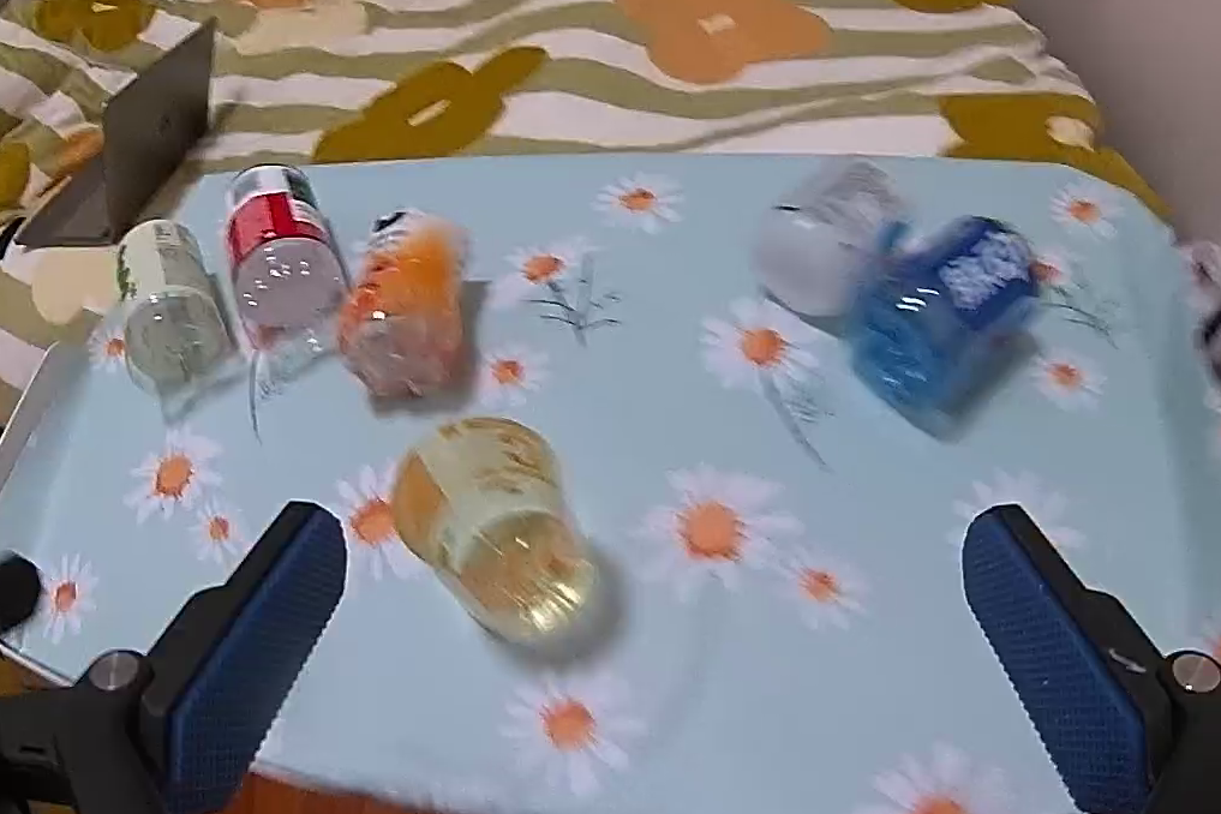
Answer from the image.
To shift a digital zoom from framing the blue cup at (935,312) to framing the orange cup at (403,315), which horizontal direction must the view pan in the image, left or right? left
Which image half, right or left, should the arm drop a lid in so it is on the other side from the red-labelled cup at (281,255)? right
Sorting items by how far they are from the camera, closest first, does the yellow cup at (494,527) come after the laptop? no
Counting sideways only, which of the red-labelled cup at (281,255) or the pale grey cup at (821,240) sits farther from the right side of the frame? the red-labelled cup
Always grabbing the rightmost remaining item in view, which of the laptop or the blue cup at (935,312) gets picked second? the laptop
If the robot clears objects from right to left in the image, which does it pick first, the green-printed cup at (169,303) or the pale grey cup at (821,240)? the pale grey cup
